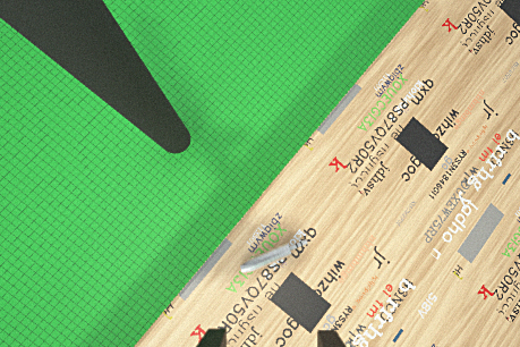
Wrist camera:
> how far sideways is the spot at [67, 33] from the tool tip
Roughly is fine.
21 centimeters left or so.
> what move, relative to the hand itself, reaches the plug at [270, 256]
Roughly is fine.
The move is 0 centimeters left, 0 centimeters up and 8 centimeters forward.
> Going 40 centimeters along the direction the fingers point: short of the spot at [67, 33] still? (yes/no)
no
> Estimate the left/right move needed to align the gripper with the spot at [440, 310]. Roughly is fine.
13 centimeters right, approximately.
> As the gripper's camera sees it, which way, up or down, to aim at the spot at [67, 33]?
Move up in the image.
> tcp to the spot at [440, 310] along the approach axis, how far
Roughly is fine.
That'd be 10 centimeters.
